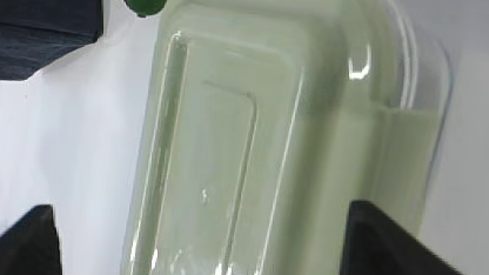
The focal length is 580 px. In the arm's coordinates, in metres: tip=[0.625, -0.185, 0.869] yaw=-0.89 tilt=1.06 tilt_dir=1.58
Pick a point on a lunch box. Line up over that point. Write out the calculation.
Lunch box: pixel (259, 179)
Going straight down, the gripper lands at: (457, 228)
Offset right in the picture ≈ -0.021 m
Offset up in the picture ≈ 0.015 m
Picture right, in the arm's axes = (cos(yaw), sin(yaw)) = (cos(-0.89), sin(-0.89)) = (0.629, -0.777)
Picture up, in the arm's axes = (-sin(yaw), cos(yaw)) = (0.777, 0.629)
Move = offset right · picture right + offset up · picture up = -0.021 · (0.629, -0.777) + 0.015 · (0.777, 0.629) = (-0.002, 0.026) m
Goal = tip + move = (0.625, -0.185) + (-0.002, 0.026) = (0.623, -0.159) m
Distance to move = √((-0.002)² + 0.026²) = 0.026 m
Lined up to begin with (within 0.02 m)? 0.026 ≥ 0.02, so no
